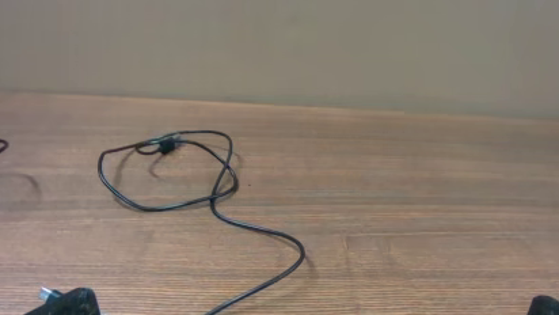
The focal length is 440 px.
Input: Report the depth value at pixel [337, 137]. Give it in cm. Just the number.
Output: 54.6
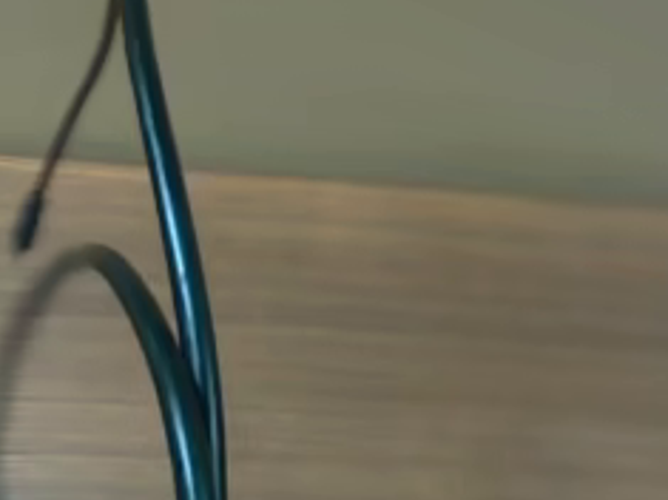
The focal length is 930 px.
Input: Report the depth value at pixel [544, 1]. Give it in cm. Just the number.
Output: 44.0
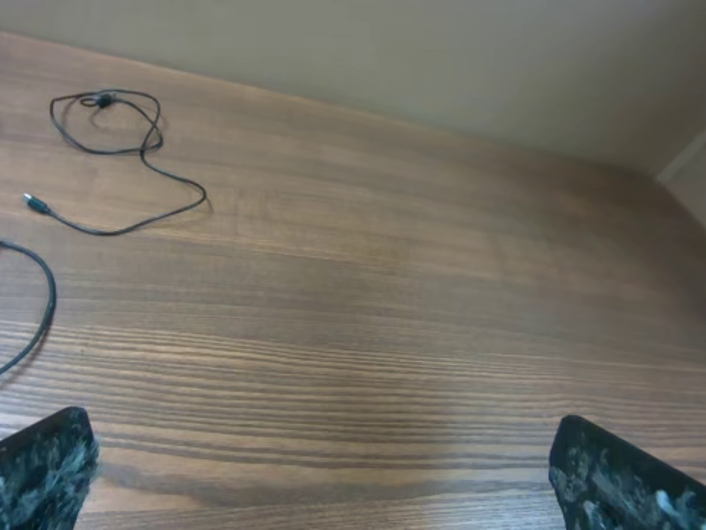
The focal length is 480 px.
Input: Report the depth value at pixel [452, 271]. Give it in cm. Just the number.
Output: 62.3
